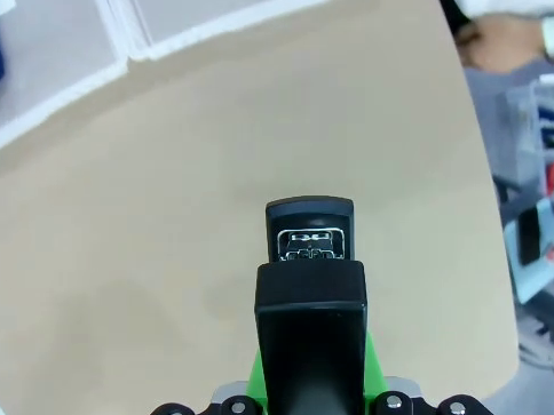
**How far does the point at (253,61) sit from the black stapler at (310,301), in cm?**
29.8

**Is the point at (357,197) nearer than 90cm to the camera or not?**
yes

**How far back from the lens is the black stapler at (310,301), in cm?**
8.6

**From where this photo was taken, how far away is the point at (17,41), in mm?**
299

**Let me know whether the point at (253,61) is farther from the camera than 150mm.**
yes

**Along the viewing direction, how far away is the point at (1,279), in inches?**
13.1

